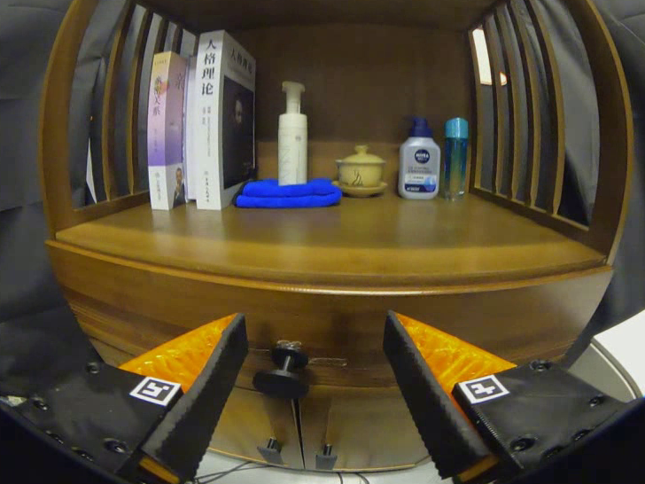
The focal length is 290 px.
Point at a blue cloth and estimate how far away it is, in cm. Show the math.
Pixel: (260, 189)
Opposite edges: (244, 188), (336, 187)
Size in the image = sqrt((336 - 244)^2 + (188 - 187)^2) = 92 px
Real size ≈ 11.6 cm
Distance from the camera = focal length * real size / size in the image = 290 * 11.6 / 92 = 36.6 cm
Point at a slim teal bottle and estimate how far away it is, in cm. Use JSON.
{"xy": [452, 186], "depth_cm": 41.5}
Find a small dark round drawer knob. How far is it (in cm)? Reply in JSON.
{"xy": [287, 357], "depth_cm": 17.2}
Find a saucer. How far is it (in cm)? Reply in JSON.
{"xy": [353, 191], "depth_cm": 42.0}
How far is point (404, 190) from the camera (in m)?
0.417
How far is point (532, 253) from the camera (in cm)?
19.6
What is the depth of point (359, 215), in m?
0.324
